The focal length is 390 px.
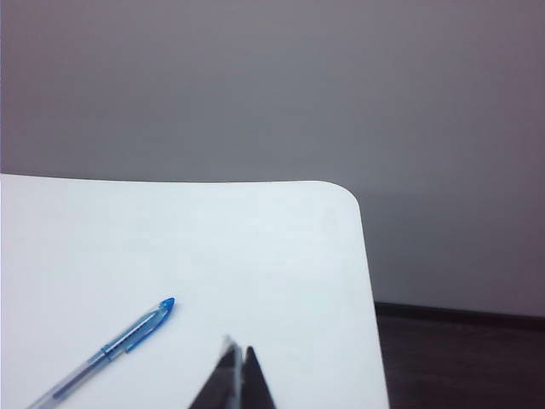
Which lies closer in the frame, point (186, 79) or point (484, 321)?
point (186, 79)

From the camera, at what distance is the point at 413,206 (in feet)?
2.863

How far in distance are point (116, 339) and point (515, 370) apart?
45.28 inches

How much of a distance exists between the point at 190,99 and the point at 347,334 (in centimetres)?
58.1

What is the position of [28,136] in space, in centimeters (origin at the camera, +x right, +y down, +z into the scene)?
(-54.9, -14.7, 85.9)

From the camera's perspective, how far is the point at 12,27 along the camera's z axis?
2.300 feet

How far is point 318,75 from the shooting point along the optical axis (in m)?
0.699

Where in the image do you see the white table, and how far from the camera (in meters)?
(255, 246), 0.398 meters

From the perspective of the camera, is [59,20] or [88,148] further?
[88,148]

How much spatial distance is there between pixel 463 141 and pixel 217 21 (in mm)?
510

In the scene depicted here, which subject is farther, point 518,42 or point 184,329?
point 518,42

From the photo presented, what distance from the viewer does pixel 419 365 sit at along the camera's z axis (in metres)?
1.085

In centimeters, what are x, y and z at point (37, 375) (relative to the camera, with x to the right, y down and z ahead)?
(-18.0, 12.9, 29.1)

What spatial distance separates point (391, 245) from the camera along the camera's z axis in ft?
3.138

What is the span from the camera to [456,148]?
0.771 metres

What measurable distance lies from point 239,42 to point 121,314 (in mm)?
511

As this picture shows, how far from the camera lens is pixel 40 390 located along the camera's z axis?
0.281 metres

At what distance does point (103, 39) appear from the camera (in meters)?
0.698
